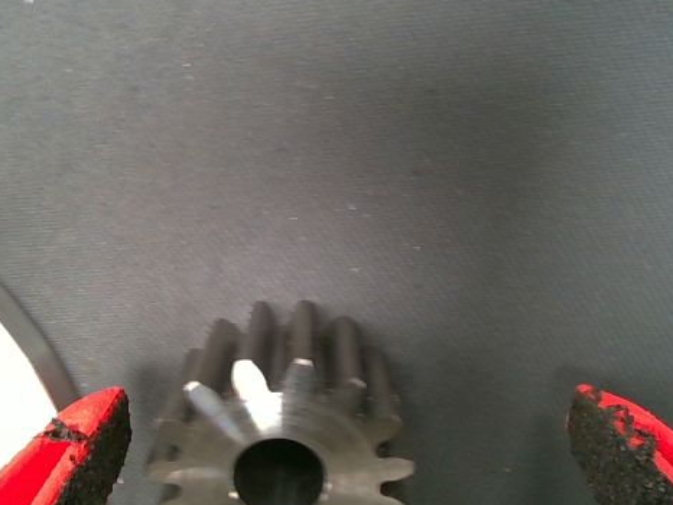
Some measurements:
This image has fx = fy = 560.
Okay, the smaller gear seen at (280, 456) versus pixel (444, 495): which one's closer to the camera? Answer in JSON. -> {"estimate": "smaller gear seen at (280, 456)"}
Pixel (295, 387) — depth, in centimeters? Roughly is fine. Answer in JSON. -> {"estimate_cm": 8}
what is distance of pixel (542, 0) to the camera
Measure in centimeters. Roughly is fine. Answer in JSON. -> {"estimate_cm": 9}
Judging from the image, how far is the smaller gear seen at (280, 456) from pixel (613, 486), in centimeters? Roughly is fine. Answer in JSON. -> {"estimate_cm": 5}
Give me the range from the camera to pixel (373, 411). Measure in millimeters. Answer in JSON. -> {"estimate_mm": 85}
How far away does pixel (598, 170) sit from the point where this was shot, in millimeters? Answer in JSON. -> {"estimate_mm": 101}
